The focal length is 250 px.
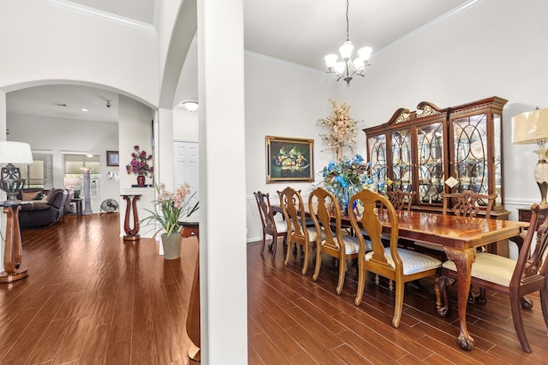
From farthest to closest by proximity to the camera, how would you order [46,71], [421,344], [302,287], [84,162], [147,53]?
[84,162]
[147,53]
[46,71]
[302,287]
[421,344]

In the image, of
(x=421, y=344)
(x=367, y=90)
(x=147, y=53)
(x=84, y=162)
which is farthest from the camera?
(x=84, y=162)

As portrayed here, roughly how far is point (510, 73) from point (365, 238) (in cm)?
271

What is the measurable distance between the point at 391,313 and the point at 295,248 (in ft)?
6.92

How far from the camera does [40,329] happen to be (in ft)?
6.05

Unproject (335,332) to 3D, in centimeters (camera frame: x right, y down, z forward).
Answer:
(45, 109, 178)

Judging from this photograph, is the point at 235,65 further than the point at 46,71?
No

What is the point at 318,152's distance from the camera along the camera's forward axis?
534 cm

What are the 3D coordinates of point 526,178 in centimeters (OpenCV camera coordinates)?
(301, -5, 292)

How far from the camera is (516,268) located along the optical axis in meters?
1.56

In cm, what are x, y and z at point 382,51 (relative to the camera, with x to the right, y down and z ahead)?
(199, -242, 455)

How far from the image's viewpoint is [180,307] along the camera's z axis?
2.18 meters

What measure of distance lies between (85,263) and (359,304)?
11.5 feet

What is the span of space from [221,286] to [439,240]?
61.5 inches

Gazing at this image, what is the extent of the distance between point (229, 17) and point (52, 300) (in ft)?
9.47

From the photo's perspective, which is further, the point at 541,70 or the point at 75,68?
the point at 75,68

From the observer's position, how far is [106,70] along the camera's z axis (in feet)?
11.5

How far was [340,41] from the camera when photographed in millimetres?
4250

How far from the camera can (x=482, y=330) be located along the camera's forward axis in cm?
175

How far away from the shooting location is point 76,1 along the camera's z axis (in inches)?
129

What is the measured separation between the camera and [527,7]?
288 cm

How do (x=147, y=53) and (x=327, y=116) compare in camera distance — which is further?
(x=327, y=116)

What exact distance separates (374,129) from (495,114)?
1650mm
